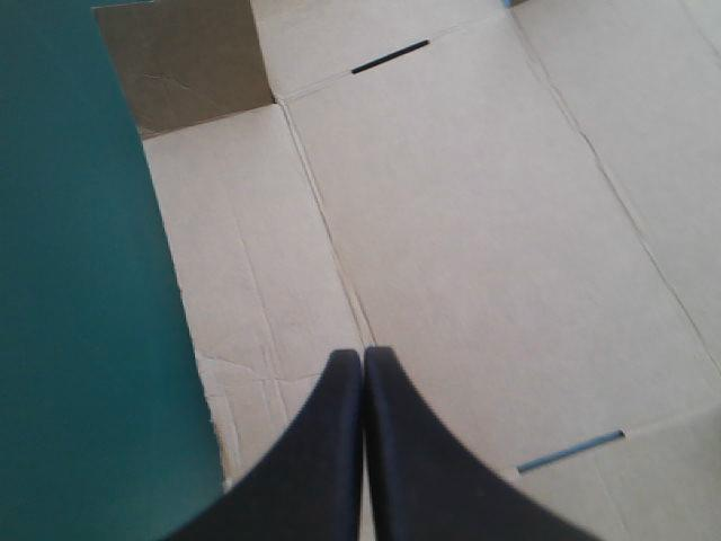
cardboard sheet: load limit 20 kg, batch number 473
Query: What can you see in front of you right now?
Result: I see a flattened piece of creased cardboard with flaps and slots lying on a dark teal surface, with my dark gripper fingers at the bottom of the view.
Query: If I wanted my jaws lined up with the box at pixel (474,224), how far would I slide sideways? Answer in a sentence.
Result: The lateral shift required before the jaws line up with the box at pixel (474,224) is 7.5 cm to the right.
Query: Teleop check — nudging the hand 40 cm forward, would it still be short of the box at pixel (474,224)? (yes/no)
Result: No
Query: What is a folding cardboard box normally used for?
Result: Packing, storing or shipping things
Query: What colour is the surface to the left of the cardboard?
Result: Dark teal
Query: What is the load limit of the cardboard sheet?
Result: 20 kg
